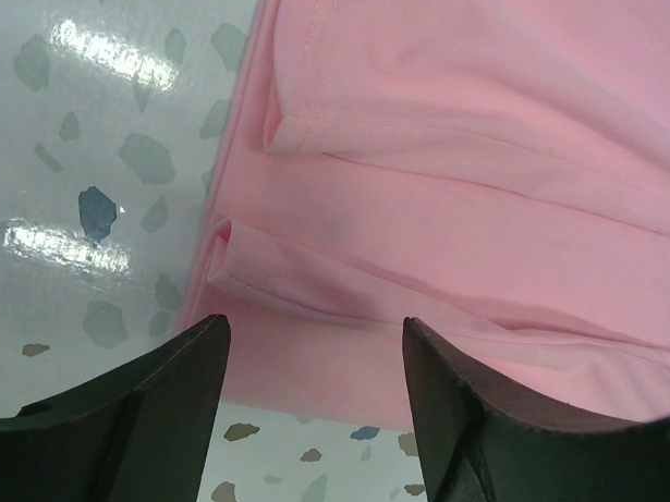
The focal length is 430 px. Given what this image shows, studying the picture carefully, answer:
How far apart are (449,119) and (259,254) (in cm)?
9.9

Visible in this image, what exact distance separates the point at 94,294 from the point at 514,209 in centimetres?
18.5

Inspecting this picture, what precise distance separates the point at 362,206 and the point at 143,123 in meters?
0.089

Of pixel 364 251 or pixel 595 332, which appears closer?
pixel 364 251

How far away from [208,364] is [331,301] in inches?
2.71

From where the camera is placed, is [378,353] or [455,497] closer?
[455,497]

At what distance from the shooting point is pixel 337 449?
0.206m

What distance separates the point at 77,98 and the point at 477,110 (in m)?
0.155

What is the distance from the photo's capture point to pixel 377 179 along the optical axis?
0.179 metres

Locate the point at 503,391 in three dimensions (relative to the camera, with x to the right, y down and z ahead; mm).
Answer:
(33, 28, 83)

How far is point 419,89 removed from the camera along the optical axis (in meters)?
0.175

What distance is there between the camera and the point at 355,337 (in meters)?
0.193

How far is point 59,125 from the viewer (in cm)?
14.3

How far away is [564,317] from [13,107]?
25.8 centimetres

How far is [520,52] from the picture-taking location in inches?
7.20

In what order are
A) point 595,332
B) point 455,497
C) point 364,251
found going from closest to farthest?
1. point 455,497
2. point 364,251
3. point 595,332

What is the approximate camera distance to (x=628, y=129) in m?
0.208

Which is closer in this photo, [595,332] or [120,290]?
[120,290]

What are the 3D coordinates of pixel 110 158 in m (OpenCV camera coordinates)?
(-0.079, -0.033, 0.150)

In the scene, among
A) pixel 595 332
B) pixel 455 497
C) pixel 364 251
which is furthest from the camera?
pixel 595 332

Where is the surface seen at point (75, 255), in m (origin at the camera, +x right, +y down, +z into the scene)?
(-0.094, 0.002, 0.154)

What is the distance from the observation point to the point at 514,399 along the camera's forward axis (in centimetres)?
7.8

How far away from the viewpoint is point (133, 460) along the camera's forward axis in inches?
3.03
